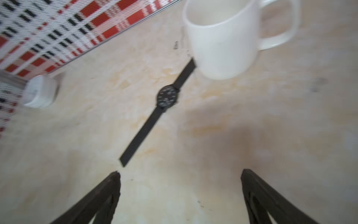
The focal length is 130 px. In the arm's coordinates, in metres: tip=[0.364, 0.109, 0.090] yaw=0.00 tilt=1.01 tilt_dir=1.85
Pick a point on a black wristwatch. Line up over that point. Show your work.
Black wristwatch: pixel (166, 96)
Going straight down, the gripper lands at: (204, 180)
Error right in the image: about -0.053 m
Error up in the image: about 0.124 m
Image right, in the arm's axes = (cos(yaw), sin(yaw)) = (cos(0.00), sin(0.00)) = (1.000, 0.000)
Image up, in the arm's axes = (-sin(yaw), cos(yaw)) = (0.000, 1.000)
Move = error right * image right + error up * image up = -0.053 * (1.000, 0.000) + 0.124 * (0.000, 1.000) = (-0.053, 0.124) m
New position = tip + move = (0.364, 0.109) + (-0.053, 0.124) = (0.311, 0.233) m
Distance to move = sqrt((-0.053)^2 + 0.124^2) = 0.135 m
Already lined up (within 0.02 m)? 0.135 >= 0.02, so no
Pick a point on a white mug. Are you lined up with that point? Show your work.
White mug: pixel (220, 39)
Going straight down, the gripper lands at: (204, 180)
Error right in the image: about 0.049 m
Error up in the image: about 0.124 m
Image right, in the arm's axes = (cos(yaw), sin(yaw)) = (cos(0.00), sin(0.00)) = (1.000, 0.000)
Image up, in the arm's axes = (-sin(yaw), cos(yaw)) = (0.000, 1.000)
Move = error right * image right + error up * image up = 0.049 * (1.000, 0.000) + 0.124 * (0.000, 1.000) = (0.049, 0.124) m
New position = tip + move = (0.364, 0.109) + (0.049, 0.124) = (0.413, 0.233) m
Distance to move = sqrt(0.049^2 + 0.124^2) = 0.133 m
Lined up (within 0.02 m)? 0.133 >= 0.02, so no
